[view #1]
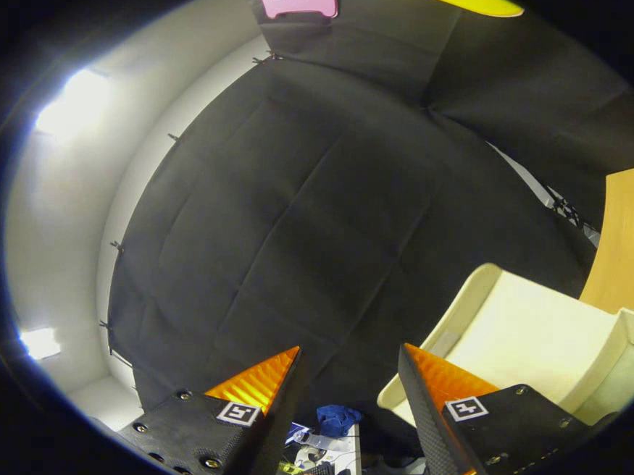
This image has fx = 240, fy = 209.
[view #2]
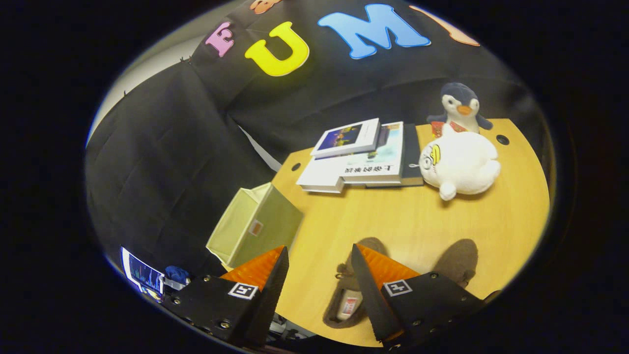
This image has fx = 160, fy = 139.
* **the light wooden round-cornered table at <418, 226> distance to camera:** 28.3 centimetres.
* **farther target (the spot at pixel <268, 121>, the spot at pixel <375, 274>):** The spot at pixel <268, 121>.
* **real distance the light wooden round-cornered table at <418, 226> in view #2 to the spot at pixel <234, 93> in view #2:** 113.9 centimetres.
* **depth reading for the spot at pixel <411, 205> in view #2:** 32.7 centimetres.
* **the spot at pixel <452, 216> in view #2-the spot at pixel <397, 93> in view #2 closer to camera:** The spot at pixel <452, 216> in view #2.
